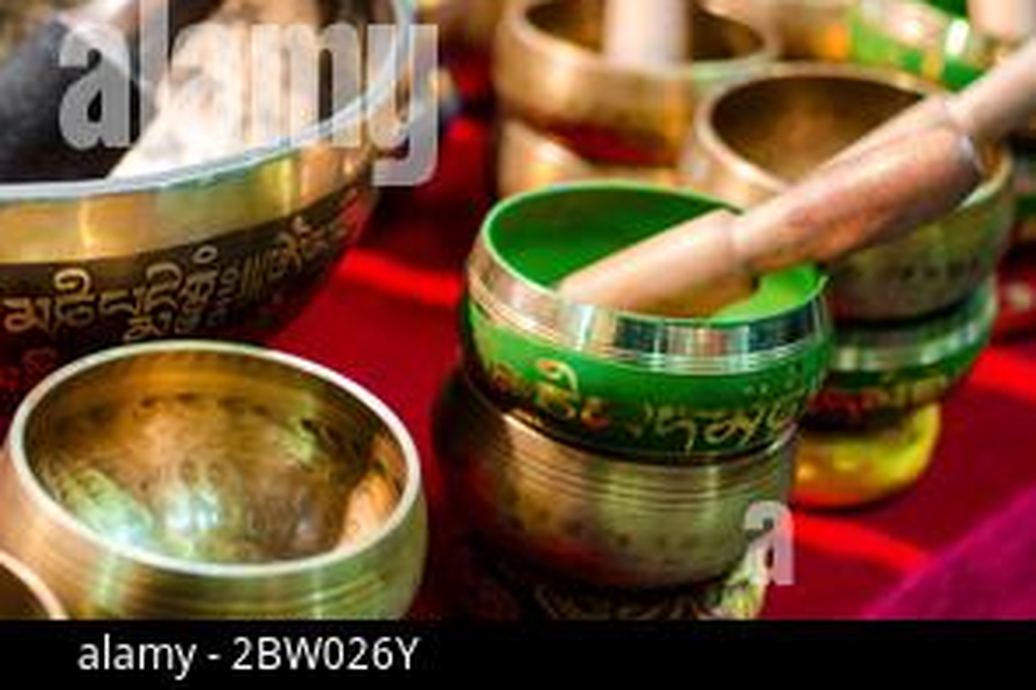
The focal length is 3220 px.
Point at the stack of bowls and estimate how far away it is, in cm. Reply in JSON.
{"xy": [873, 288], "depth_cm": 84.0}
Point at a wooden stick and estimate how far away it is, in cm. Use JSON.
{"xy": [785, 229], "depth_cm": 76.5}
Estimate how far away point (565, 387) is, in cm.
75.6
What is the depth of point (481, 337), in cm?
77.4
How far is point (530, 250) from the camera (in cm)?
82.1
